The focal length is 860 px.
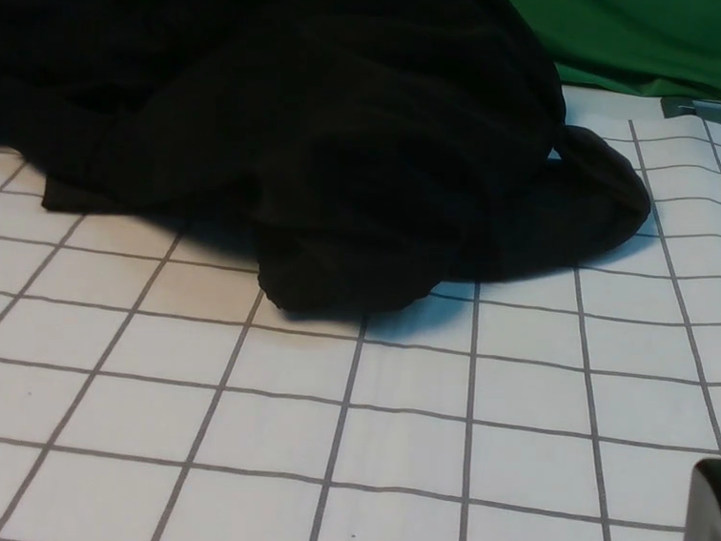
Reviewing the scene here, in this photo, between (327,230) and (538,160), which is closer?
(327,230)

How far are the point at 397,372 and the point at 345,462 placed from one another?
0.052 m

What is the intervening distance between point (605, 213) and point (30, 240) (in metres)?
0.274

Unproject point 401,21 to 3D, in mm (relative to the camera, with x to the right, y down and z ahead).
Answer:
(19, -116, 406)

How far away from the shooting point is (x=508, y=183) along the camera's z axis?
0.405 m

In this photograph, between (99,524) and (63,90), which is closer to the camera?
(99,524)

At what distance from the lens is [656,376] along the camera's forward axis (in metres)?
0.347

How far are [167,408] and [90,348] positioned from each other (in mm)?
48

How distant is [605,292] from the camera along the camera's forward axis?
395 mm

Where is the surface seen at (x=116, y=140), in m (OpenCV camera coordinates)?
(-0.114, -0.061, 0.420)

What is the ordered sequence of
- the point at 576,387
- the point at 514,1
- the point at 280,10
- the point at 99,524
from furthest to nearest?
the point at 514,1 → the point at 280,10 → the point at 576,387 → the point at 99,524

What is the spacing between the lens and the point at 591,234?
41.7 cm

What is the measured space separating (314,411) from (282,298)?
0.194 ft

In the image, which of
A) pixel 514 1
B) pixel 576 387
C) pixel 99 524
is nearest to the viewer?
pixel 99 524

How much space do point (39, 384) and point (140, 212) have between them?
12.5 cm

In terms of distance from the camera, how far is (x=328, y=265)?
0.339 metres

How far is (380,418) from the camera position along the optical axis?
1.046 ft

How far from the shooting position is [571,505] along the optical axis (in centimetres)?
28.8

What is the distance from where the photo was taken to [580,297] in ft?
1.278

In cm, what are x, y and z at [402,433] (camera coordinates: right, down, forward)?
(1.5, 6.0, 31.3)

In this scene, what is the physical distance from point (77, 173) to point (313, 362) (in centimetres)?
16.7

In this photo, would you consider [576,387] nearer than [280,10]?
Yes

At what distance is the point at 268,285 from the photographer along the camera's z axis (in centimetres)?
36.5
